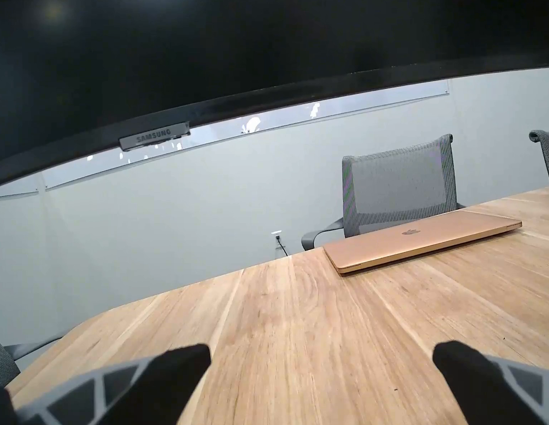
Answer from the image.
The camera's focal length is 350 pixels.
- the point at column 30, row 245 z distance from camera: 2.22 metres
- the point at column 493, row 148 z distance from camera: 2.32 metres
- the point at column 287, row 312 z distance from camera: 0.42 metres
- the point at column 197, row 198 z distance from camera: 2.47 metres
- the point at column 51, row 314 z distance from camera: 2.20 metres
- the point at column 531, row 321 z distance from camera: 0.25 metres
